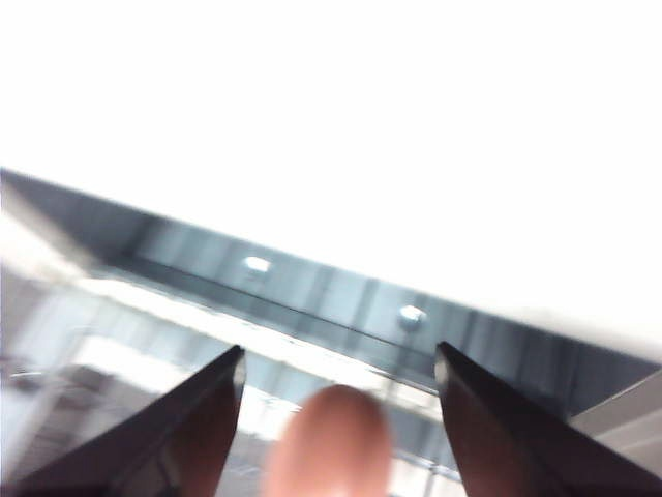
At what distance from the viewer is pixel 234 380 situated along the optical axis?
0.109 metres

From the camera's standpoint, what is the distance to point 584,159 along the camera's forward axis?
0.256ft

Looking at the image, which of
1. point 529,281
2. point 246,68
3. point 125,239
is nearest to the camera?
point 529,281

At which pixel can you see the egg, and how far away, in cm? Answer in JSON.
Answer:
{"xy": [331, 446], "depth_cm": 15.9}

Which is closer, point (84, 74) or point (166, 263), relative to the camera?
point (84, 74)

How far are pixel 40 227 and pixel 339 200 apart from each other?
0.213 metres

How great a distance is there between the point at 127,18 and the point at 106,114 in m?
0.023

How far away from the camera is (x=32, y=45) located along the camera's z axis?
0.106 metres

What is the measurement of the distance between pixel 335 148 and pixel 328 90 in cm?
1.3

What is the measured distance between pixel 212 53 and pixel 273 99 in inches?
0.71

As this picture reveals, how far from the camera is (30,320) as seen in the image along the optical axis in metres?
0.311

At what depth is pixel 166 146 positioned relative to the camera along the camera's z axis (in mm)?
94

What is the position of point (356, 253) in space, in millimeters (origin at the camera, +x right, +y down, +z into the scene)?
(3, 1, 81)

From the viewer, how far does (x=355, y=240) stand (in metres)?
0.081

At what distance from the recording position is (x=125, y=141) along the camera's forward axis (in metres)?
0.096

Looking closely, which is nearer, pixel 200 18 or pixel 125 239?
pixel 200 18

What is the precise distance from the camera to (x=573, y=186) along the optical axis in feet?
0.250

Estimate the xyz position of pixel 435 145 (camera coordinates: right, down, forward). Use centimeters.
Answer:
(1.7, -1.8, 8.3)
